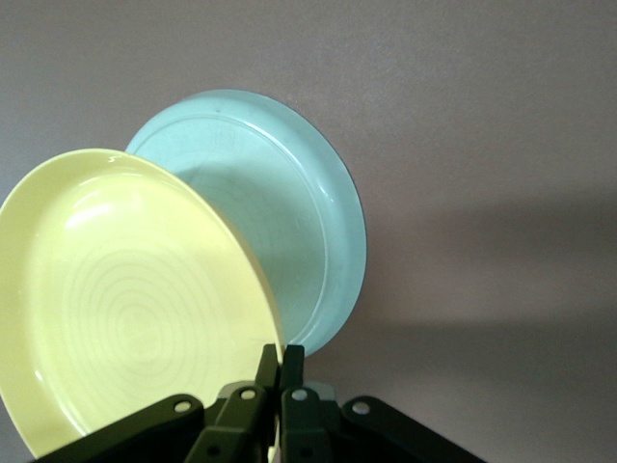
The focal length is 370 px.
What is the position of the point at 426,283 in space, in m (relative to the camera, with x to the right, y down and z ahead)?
(0.062, 0.027, 0.200)

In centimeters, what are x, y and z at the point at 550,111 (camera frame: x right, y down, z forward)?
(10.7, -5.4, 16.5)

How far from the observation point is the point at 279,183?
0.685 ft

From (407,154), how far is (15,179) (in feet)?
1.06

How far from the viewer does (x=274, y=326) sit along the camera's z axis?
0.15m

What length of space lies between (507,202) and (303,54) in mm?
130

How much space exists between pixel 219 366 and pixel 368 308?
88mm

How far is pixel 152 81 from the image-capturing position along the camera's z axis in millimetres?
241

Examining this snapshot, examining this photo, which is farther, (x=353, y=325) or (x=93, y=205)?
(x=353, y=325)

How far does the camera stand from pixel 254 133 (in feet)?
0.69

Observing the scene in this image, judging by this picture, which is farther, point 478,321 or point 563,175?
point 478,321

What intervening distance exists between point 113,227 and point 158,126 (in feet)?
0.26

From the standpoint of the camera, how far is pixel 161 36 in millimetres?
232

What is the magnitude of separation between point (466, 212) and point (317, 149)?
83 mm

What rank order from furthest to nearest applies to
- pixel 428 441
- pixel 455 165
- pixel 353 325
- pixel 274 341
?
pixel 353 325
pixel 455 165
pixel 274 341
pixel 428 441

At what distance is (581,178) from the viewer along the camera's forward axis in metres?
0.17

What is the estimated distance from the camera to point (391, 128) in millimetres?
191

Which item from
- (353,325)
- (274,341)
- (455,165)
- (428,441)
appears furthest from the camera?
(353,325)

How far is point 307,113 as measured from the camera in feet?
0.68

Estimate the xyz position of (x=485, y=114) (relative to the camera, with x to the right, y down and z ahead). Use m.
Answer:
(0.082, -0.056, 0.175)

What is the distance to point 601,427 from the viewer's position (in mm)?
183

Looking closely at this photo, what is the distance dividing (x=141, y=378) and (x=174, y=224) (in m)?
0.09
